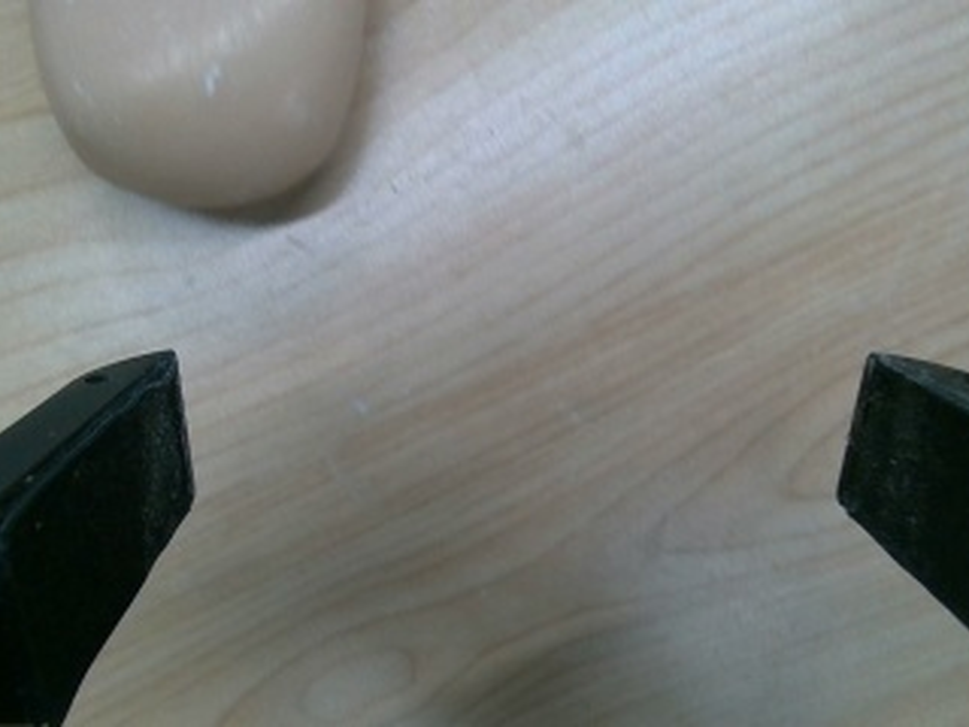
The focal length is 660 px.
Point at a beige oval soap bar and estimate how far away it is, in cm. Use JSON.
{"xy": [198, 86], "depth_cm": 10.4}
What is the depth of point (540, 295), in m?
0.130
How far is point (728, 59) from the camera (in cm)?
12.7
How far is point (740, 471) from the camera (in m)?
0.131
